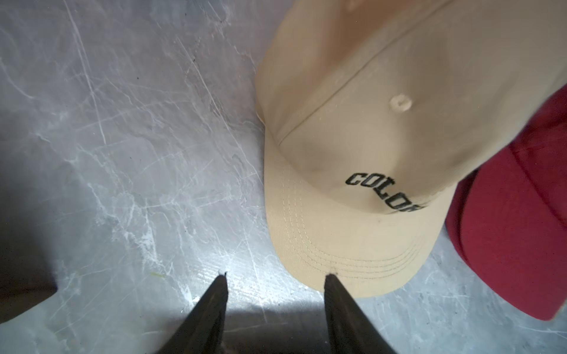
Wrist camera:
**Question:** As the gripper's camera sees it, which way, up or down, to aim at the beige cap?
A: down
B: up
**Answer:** B

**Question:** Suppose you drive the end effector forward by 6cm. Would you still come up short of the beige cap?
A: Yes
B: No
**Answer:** B

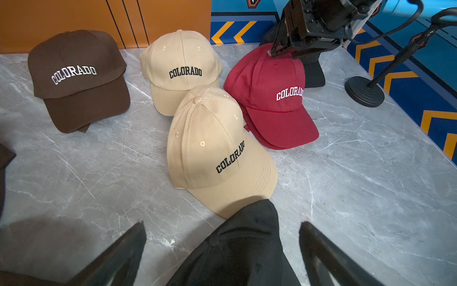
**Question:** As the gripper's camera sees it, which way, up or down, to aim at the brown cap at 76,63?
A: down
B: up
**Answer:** B

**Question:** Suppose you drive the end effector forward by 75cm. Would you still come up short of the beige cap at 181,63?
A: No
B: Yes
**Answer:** A

